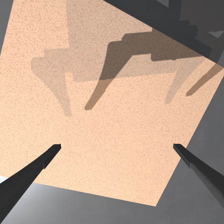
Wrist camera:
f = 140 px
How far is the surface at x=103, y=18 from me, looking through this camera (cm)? 12.6 cm
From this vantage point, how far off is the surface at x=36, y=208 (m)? 0.227 m
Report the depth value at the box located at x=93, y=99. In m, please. 0.143 m
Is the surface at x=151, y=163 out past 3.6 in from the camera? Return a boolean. True
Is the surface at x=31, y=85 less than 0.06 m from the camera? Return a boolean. False
